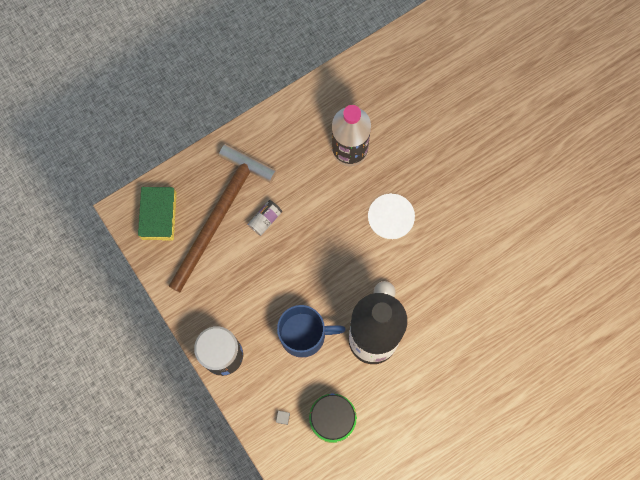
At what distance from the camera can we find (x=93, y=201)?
8.143ft

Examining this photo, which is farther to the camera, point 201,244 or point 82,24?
point 82,24

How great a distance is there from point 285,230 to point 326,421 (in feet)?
1.23

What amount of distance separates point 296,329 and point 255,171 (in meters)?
0.30

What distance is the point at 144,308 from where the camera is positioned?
95.01 inches

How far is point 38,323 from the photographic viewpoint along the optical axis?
7.898 feet

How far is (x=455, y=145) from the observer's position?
178.4 cm

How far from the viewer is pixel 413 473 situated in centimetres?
164.3

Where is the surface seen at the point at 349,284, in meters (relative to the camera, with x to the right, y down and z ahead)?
(0.054, 0.081, 1.723)

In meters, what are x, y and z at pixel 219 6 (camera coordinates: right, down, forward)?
(-0.279, -0.647, 2.610)

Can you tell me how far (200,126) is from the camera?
2528 millimetres

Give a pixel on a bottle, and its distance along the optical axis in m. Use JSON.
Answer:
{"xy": [350, 135], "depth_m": 1.637}

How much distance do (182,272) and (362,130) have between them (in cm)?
41.4

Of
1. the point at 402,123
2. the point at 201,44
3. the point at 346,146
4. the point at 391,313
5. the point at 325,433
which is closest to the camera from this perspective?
the point at 391,313

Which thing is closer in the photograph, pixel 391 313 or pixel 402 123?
pixel 391 313

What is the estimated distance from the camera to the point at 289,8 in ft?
8.55

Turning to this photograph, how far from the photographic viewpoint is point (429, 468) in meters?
1.65

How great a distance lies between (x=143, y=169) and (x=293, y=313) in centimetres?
97.3

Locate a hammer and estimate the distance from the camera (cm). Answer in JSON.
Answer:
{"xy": [221, 209], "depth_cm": 173.3}
